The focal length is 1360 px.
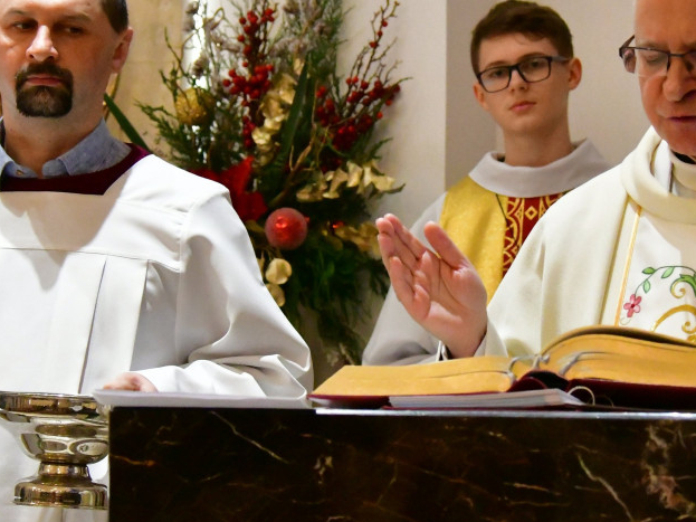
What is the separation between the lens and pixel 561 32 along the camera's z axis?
4.13 meters

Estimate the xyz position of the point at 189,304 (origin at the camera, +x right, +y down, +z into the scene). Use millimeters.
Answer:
(-342, 94, 2964)

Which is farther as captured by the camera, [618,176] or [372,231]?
[372,231]

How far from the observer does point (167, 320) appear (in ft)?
9.73

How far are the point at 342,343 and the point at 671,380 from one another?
2932 millimetres

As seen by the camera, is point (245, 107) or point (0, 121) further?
point (245, 107)

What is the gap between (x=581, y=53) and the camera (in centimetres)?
479

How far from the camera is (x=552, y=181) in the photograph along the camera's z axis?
13.7 feet

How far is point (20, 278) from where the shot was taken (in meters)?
2.95

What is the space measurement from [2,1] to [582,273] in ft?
4.65

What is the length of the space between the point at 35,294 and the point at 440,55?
202cm

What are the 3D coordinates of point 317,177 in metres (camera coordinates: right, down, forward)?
(-0.10, -0.27, 4.34)

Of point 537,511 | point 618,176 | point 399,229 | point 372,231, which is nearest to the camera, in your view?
point 537,511

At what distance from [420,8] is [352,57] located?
0.93 feet

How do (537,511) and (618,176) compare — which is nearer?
(537,511)

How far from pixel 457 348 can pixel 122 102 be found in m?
2.95

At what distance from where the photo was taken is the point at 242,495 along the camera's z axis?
1.49 metres

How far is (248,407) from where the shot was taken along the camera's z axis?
150cm

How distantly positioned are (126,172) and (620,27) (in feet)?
7.52

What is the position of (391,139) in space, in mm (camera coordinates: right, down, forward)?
(146, -409, 4559)

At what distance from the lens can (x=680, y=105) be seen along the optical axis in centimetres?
245

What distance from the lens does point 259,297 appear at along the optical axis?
295cm

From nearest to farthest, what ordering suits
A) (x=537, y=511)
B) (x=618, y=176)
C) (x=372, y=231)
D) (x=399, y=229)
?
(x=537, y=511) → (x=399, y=229) → (x=618, y=176) → (x=372, y=231)
